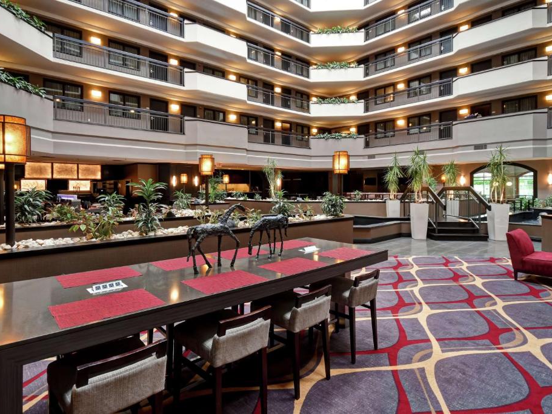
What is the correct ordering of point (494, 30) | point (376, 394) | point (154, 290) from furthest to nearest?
point (494, 30) → point (376, 394) → point (154, 290)

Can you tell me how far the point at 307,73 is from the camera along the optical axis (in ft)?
68.3

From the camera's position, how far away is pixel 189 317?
192cm

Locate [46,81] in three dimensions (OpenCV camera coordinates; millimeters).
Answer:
(-8795, -4798, 12045)

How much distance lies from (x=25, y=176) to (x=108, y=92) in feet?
15.8

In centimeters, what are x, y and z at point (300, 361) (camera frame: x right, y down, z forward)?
(22, 144, 302)

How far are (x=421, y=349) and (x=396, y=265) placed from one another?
3.61 metres

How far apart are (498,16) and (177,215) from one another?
59.9 ft

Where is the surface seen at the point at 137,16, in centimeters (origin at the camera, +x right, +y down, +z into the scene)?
(-615, -841, 1407)

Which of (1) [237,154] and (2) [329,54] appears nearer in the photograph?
(1) [237,154]

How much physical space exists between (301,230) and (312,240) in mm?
2073

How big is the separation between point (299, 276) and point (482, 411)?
158 centimetres

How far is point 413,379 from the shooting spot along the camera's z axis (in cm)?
274

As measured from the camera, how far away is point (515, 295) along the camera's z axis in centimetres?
488

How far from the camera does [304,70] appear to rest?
68.3 feet

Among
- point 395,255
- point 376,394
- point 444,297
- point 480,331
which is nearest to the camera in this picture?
point 376,394

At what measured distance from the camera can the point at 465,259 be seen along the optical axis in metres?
7.31

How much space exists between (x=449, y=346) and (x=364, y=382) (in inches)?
47.2

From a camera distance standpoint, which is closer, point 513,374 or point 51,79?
point 513,374

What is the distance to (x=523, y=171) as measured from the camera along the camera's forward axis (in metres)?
16.1

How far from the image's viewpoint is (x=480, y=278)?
5758mm

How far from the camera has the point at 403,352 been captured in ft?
10.5
